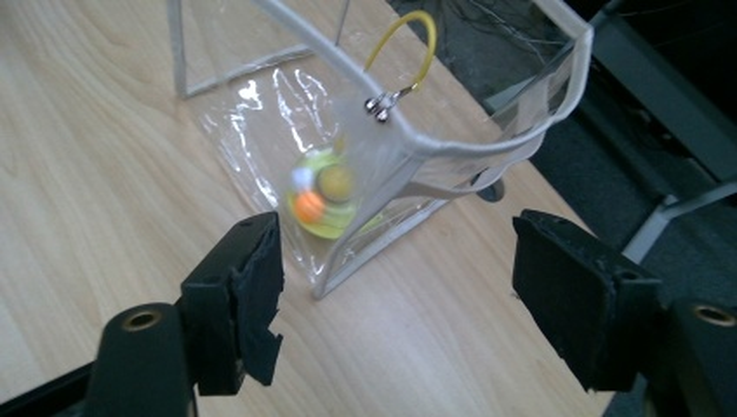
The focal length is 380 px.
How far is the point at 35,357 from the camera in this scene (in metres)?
0.255

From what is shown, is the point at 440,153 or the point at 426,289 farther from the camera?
the point at 426,289

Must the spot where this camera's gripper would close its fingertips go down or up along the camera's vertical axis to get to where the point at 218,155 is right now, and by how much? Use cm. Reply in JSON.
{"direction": "up", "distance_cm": 6.0}

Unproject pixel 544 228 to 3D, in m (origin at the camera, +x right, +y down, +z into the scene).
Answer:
(0.041, 0.004, 0.088)

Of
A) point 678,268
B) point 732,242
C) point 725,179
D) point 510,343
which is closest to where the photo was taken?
point 510,343

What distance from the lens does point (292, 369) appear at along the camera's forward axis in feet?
0.993

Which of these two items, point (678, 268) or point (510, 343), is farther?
point (678, 268)

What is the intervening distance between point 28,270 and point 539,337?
450 millimetres

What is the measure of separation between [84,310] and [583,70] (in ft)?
1.237

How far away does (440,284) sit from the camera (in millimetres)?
378

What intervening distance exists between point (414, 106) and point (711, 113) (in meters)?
1.438

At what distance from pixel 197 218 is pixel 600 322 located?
32.3 cm

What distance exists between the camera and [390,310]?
35.0cm

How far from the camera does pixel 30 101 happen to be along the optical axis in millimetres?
326

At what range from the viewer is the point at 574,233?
0.274 feet

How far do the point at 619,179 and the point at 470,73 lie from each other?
772 mm

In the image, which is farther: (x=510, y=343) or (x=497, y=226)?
(x=497, y=226)

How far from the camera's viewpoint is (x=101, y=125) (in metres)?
0.336

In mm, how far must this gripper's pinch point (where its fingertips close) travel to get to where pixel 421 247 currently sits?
282

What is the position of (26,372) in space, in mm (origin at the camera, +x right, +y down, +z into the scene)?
(-227, 109, 250)

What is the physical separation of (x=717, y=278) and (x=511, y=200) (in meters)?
1.640

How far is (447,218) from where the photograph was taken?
41.5 centimetres

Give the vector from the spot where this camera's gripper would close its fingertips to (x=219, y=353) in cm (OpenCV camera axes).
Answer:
(-3.6, 1.8, -4.4)

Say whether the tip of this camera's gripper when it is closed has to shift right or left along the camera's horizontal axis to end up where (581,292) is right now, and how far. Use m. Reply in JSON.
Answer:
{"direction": "right", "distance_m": 0.033}

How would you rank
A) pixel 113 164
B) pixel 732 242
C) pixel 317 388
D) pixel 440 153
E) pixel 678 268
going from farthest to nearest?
pixel 732 242
pixel 678 268
pixel 113 164
pixel 317 388
pixel 440 153

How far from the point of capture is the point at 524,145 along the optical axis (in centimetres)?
21.2

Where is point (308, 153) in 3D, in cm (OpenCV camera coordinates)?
(-6.0, -5.7, 38.6)
